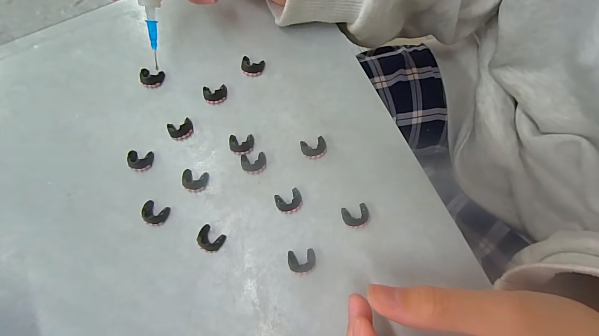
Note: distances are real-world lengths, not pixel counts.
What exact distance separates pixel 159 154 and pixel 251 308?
0.12 metres

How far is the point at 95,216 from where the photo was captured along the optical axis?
7.61 inches

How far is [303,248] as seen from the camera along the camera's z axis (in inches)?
7.20

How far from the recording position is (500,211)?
1.042 feet

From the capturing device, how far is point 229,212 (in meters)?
0.19

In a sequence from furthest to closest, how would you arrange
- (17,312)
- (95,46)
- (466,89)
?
(466,89) > (95,46) > (17,312)

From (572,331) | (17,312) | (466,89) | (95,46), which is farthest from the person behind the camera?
(466,89)

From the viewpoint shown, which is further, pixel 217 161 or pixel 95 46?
pixel 95 46

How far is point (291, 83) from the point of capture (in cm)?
21.5

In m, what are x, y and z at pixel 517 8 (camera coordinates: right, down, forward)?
(0.168, -0.123, 0.235)

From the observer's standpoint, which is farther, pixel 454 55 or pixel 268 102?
pixel 454 55

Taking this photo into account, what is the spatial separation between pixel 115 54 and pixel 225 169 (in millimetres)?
127

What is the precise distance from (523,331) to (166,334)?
0.569 feet

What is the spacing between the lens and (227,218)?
190 millimetres

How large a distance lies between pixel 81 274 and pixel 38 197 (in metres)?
0.06

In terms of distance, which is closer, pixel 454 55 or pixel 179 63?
pixel 179 63

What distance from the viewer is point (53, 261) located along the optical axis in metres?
0.19

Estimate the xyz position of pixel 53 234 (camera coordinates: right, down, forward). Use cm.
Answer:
(-15.4, 4.2, 19.1)

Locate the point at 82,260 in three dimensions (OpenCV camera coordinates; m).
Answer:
(-0.133, 0.056, 0.186)

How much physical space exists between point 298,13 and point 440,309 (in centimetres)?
18.4

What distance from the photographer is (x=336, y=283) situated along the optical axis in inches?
6.95

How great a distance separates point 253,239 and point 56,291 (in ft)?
0.40

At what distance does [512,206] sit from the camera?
31.5cm
